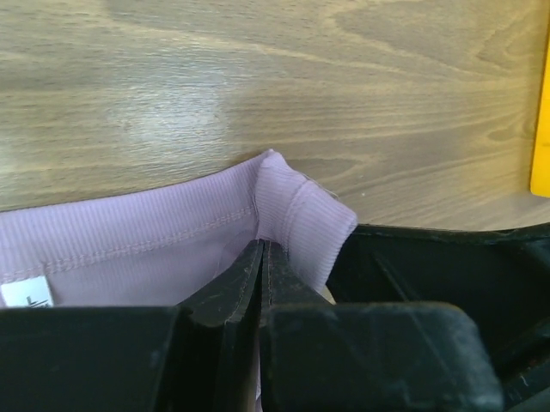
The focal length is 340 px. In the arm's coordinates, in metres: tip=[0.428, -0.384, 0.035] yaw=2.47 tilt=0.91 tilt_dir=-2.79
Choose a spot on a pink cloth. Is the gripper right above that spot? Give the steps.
Pink cloth: pixel (146, 248)
Where the gripper would land: (264, 247)
Offset right in the image ≈ -0.047 m
Offset up in the image ≈ 0.005 m
Image right, in the arm's axes = (cos(yaw), sin(yaw)) = (cos(2.47), sin(2.47)) = (-0.783, 0.622)
Image up, in the arm's axes = (-sin(yaw), cos(yaw)) = (-0.622, -0.783)
Move = offset right × image right + offset up × image up = -0.047 × (-0.783, 0.622) + 0.005 × (-0.622, -0.783) = (0.034, -0.033) m
New position = tip + move = (0.428, -0.384) + (0.034, -0.033) = (0.462, -0.417) m
Length of the move = √(0.034² + (-0.033)²) = 0.047 m
Lined up (within 0.02 m)? 0.047 ≥ 0.02, so no
